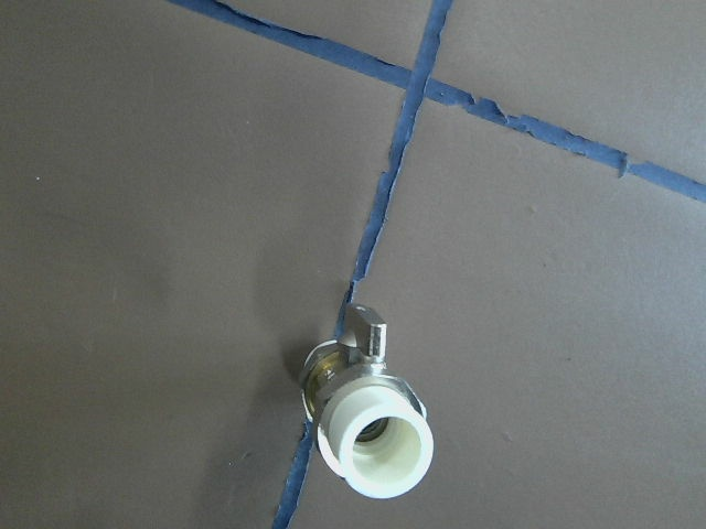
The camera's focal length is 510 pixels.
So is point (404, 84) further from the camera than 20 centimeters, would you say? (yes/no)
Yes

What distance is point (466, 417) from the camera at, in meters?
I'd estimate 0.280 meters.

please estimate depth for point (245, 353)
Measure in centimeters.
25.5 centimeters or so.

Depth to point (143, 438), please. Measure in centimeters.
Depth: 24.9 centimeters.

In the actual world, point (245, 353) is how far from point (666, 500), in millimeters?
They're about 268 millimeters apart.

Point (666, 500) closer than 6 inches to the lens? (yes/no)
No

